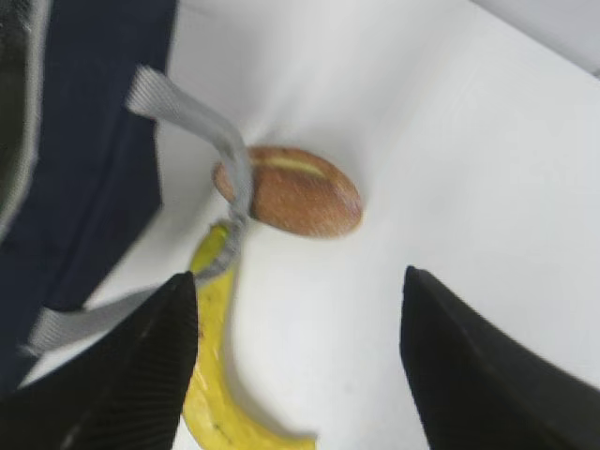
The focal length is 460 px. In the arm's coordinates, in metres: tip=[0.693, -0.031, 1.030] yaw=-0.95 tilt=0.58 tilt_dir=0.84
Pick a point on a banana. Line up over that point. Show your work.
Banana: pixel (226, 424)
Going straight down, the gripper lands at: (338, 282)
Error right in the picture ≈ -0.084 m
Error up in the picture ≈ -0.101 m
Picture right, in the arm's axes = (cos(yaw), sin(yaw)) = (cos(-0.95), sin(-0.95)) = (0.582, -0.813)
Picture up, in the arm's axes = (-sin(yaw), cos(yaw)) = (0.813, 0.582)
Move = error right * picture right + error up * picture up = -0.084 * (0.582, -0.813) + (-0.101) * (0.813, 0.582) = (-0.131, 0.010) m
Target = tip + move = (0.693, -0.031) + (-0.131, 0.010) = (0.562, -0.021) m
Length of the move = sqrt((-0.131)^2 + 0.010^2) = 0.131 m
Lined up to begin with (within 0.02 m)? 0.131 >= 0.02, so no
